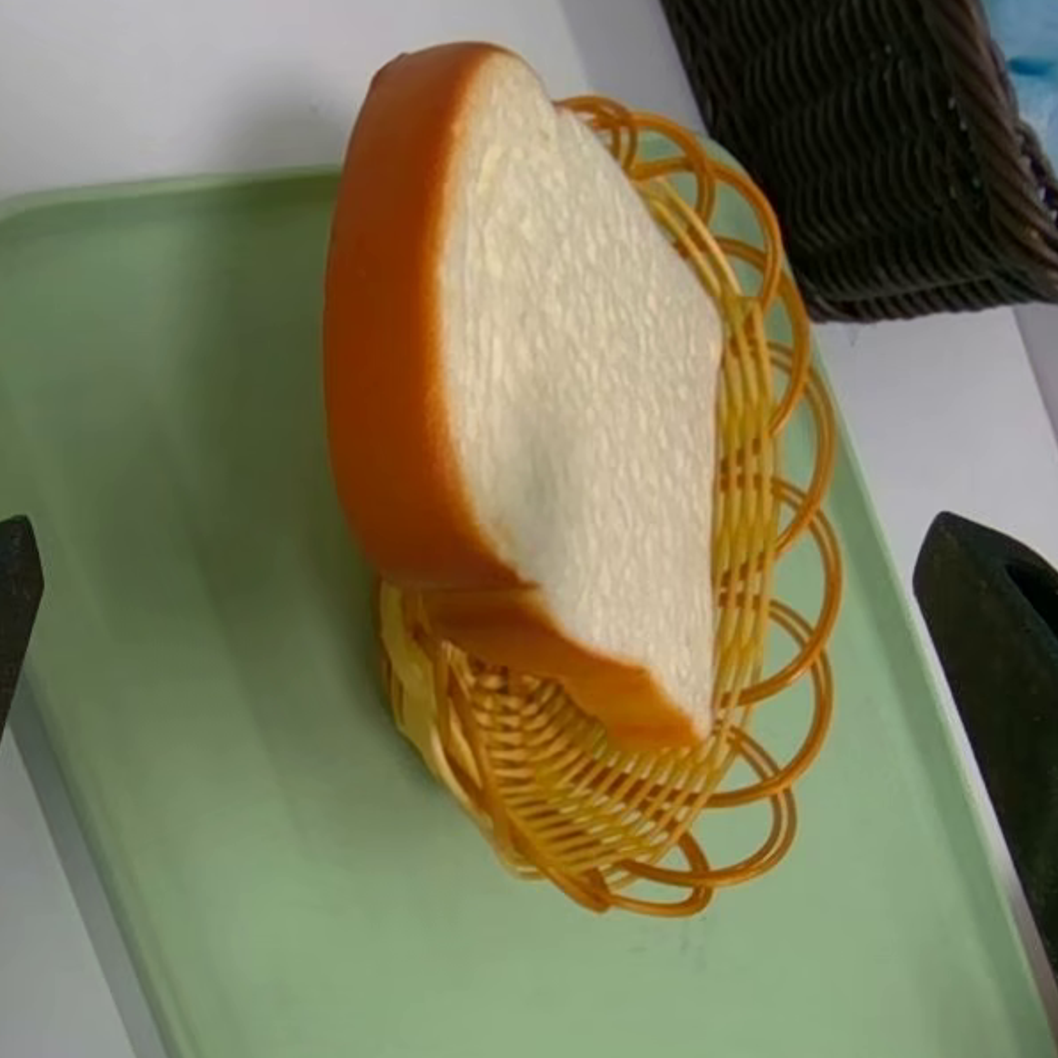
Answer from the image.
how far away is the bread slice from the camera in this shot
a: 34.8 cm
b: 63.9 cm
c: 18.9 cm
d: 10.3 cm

c

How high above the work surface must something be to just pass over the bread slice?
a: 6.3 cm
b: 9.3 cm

b

